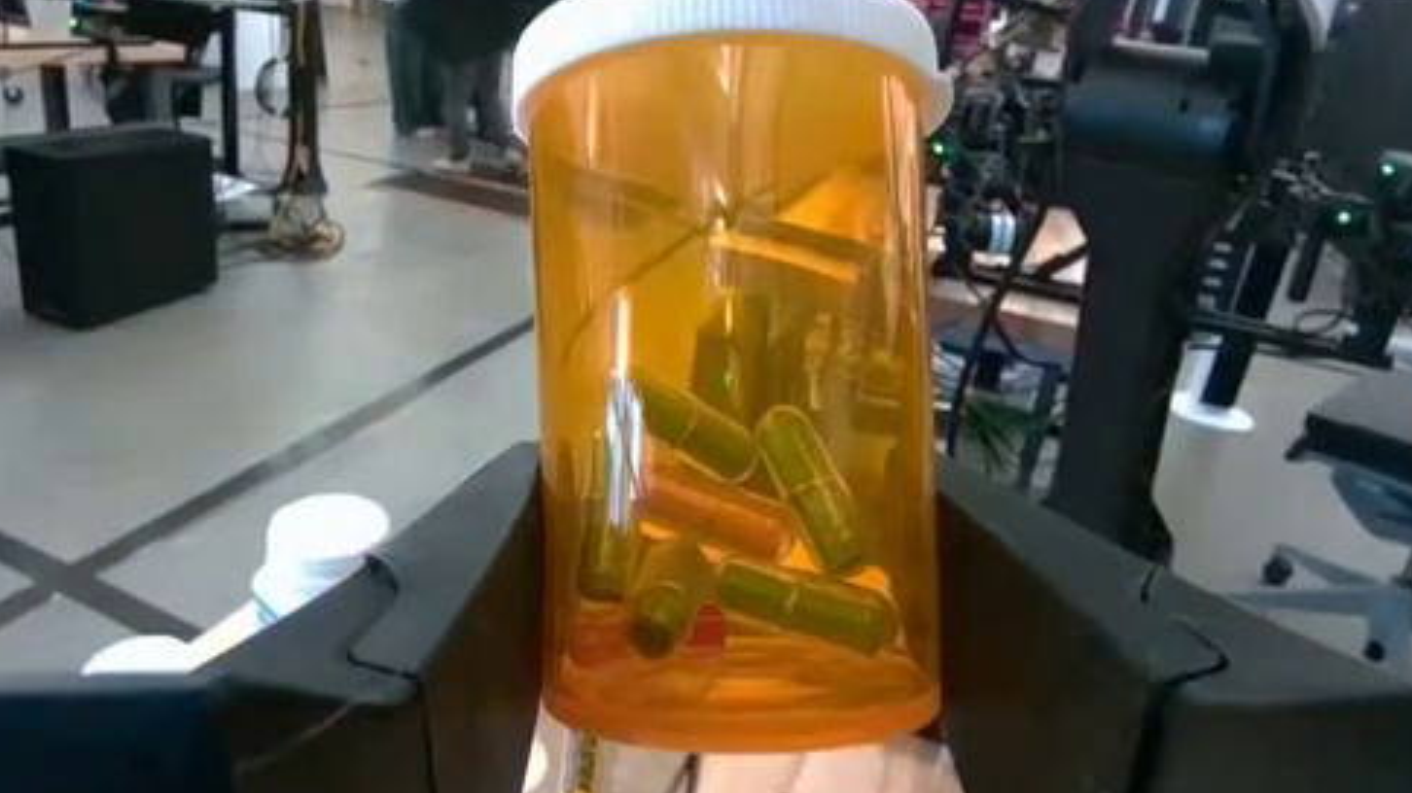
Estimate the orange pill bottle's real width, not how big it looks in the image. Roughly is fine. Spell it out.

Four centimetres

How much distance separates the camera from the orange pill bottle? Roughly is fine. Spell it out.

Nine centimetres

Measure longest side of the orange pill bottle. Roughly is fine. Spell it out.

Seven centimetres

